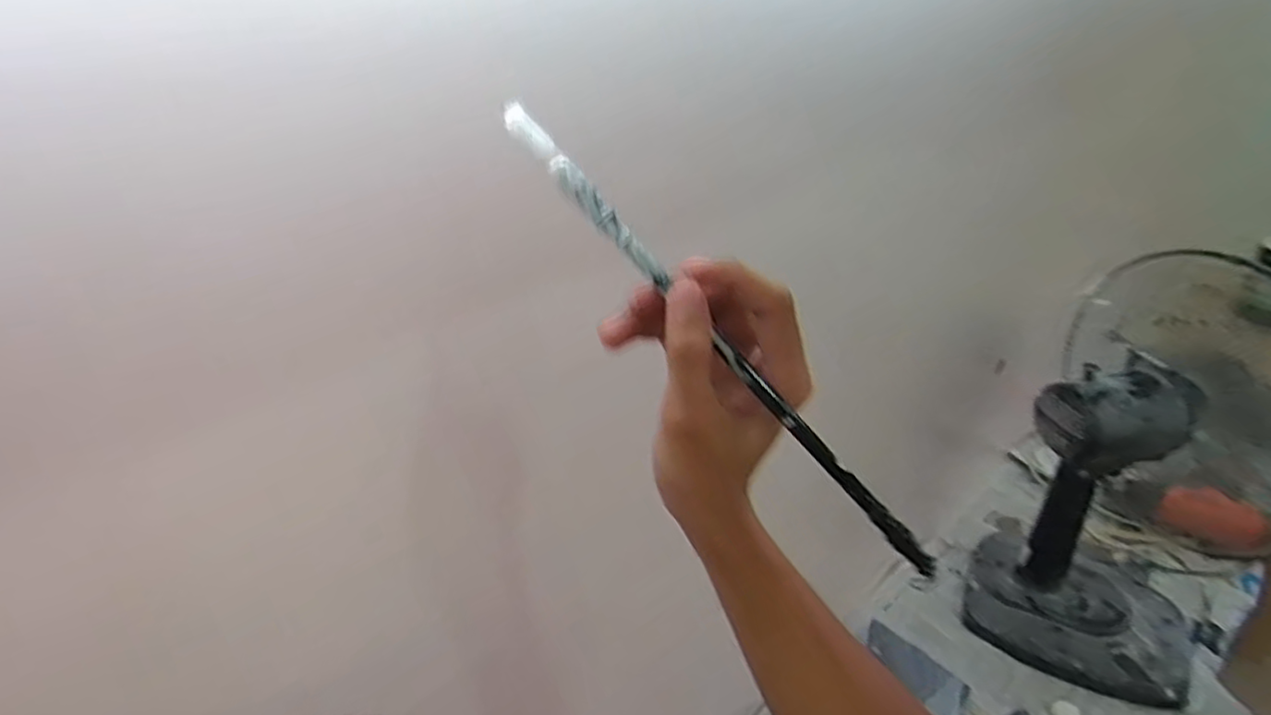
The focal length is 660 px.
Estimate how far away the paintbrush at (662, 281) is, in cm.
28.7
